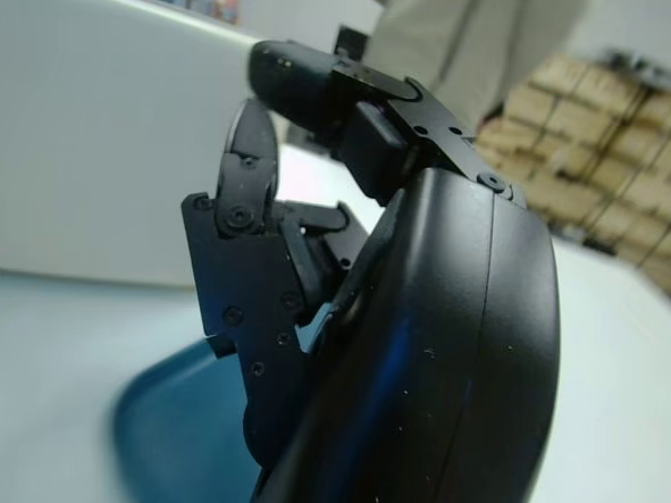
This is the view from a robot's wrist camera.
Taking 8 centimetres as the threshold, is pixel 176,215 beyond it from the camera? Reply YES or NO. YES.
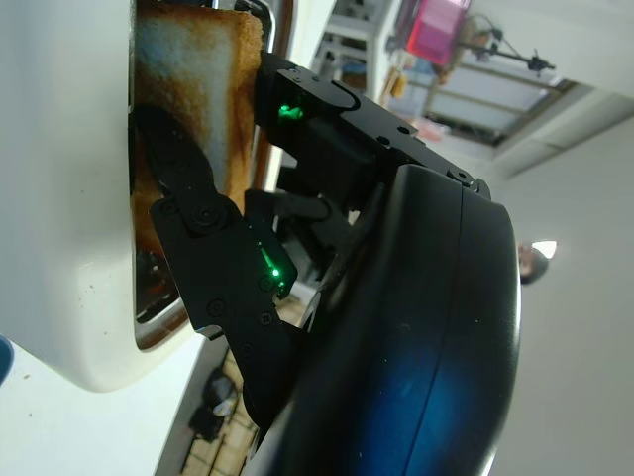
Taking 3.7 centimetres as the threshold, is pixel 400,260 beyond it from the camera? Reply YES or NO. YES.
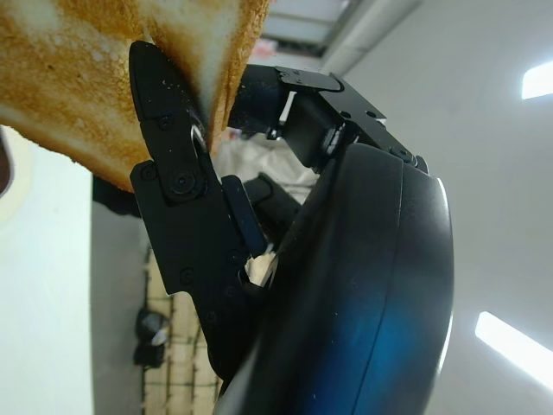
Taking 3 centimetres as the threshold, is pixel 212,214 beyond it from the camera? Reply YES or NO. YES.
